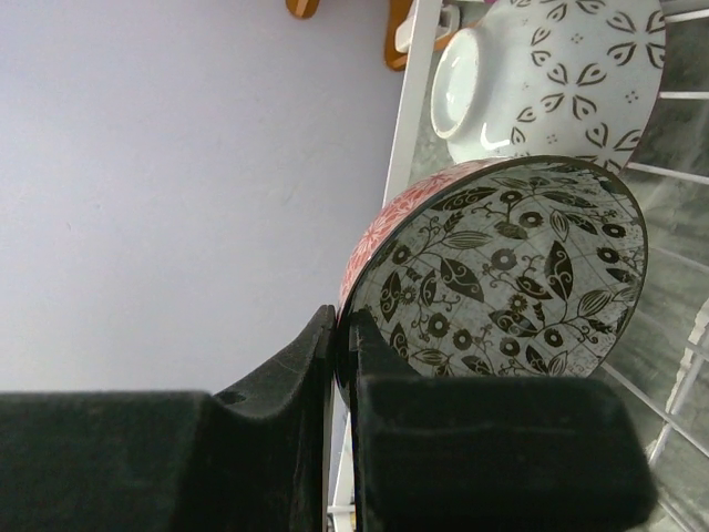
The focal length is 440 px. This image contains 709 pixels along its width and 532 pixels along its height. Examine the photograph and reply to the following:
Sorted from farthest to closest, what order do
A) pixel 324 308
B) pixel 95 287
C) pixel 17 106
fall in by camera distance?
1. pixel 95 287
2. pixel 17 106
3. pixel 324 308

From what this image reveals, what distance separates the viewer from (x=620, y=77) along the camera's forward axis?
0.160 m

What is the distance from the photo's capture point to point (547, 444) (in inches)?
1.22

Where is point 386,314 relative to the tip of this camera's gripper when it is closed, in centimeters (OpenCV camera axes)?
(1.2, 0.4, 2.4)

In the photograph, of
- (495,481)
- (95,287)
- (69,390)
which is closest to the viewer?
(495,481)

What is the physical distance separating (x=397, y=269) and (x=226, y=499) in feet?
0.473

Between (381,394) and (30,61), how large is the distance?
0.712 m

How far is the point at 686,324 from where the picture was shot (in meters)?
0.192

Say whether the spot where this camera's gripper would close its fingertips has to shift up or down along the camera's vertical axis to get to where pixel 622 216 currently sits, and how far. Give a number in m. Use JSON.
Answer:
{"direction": "up", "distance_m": 0.033}

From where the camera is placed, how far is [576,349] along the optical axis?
7.20 inches

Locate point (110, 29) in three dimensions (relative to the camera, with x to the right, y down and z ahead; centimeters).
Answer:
(-32.2, -29.8, 54.9)

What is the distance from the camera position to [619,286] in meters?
0.172

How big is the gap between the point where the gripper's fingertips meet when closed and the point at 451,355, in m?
0.061

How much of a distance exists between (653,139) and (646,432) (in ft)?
0.470

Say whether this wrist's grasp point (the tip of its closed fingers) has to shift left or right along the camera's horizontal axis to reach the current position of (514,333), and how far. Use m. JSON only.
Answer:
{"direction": "right", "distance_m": 0.069}

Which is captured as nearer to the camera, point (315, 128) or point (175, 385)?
point (315, 128)

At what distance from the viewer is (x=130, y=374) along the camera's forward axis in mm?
710

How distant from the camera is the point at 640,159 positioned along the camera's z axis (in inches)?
8.70

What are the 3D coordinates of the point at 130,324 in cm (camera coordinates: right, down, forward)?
(-36.7, 9.7, 68.3)

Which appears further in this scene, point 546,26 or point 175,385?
point 175,385

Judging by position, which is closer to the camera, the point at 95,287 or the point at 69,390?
the point at 95,287

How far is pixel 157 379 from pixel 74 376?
12.5 cm

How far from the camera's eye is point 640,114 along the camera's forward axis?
0.535 ft

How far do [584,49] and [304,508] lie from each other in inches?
6.95

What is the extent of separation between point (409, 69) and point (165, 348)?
0.626m

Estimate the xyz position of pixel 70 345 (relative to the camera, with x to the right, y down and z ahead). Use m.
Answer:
(-0.458, 0.129, 0.675)

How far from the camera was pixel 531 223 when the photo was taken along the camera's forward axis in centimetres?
17.4
